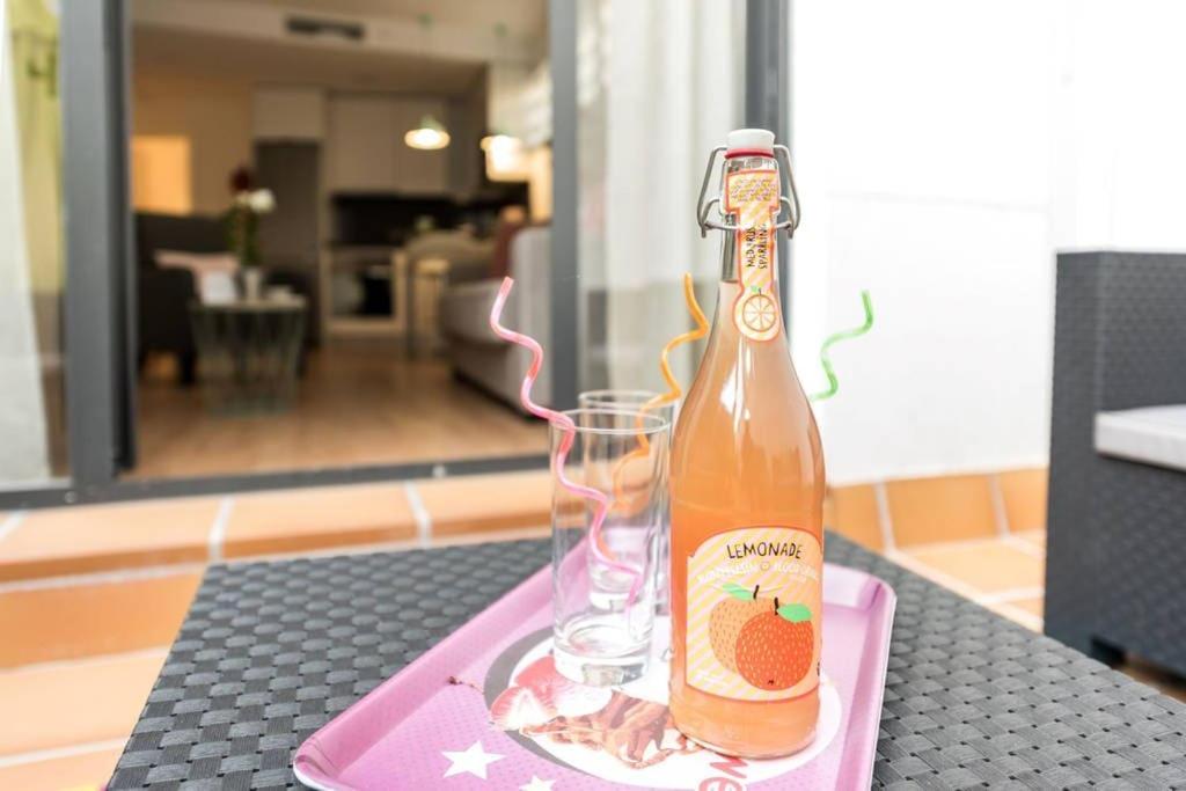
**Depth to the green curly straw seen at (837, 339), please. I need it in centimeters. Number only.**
71.0

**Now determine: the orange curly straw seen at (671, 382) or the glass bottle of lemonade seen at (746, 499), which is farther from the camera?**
orange curly straw

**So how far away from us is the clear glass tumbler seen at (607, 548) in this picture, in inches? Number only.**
28.7

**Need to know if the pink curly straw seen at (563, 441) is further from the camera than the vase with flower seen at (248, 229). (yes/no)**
No.

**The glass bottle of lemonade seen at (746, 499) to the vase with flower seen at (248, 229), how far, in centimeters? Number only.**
320.9

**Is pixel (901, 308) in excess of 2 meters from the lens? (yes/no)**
No.

